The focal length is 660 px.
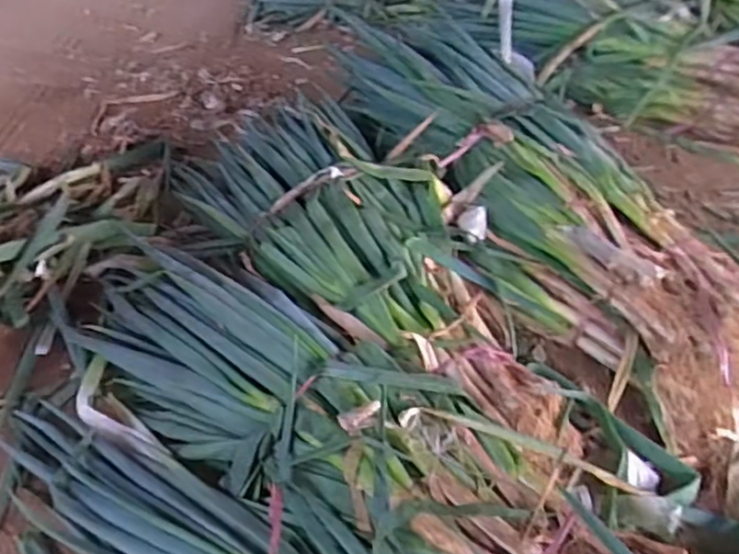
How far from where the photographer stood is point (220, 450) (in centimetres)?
99.0

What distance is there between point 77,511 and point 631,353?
0.901 meters

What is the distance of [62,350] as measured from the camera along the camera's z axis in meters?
1.189

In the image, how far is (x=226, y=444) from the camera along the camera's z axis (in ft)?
3.237

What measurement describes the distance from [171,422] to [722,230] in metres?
1.175

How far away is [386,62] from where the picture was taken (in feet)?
4.968

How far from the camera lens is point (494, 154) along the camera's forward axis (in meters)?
1.285

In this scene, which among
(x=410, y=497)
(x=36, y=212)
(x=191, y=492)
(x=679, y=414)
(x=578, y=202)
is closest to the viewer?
(x=410, y=497)

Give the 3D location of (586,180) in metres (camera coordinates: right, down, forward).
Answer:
(0.387, -0.171, 1.215)

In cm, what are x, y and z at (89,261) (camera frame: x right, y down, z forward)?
(-61.5, -3.4, 141.2)

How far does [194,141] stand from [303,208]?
0.729m

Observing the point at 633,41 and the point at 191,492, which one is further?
the point at 633,41

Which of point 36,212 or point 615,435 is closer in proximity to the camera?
point 615,435

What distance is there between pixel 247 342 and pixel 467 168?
58.9 cm

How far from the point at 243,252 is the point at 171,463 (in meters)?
0.476

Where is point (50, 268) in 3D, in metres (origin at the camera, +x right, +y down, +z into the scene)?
(-0.668, -0.017, 1.339)

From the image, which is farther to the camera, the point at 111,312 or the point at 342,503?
the point at 111,312

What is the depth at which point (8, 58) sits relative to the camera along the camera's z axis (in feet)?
7.796

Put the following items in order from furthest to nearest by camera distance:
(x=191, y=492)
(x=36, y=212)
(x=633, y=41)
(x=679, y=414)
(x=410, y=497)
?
(x=633, y=41), (x=36, y=212), (x=679, y=414), (x=191, y=492), (x=410, y=497)

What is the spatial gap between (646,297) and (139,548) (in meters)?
0.862

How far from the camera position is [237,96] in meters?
2.045

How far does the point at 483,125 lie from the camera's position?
1.316m

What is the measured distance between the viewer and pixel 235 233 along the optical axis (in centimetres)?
133.4
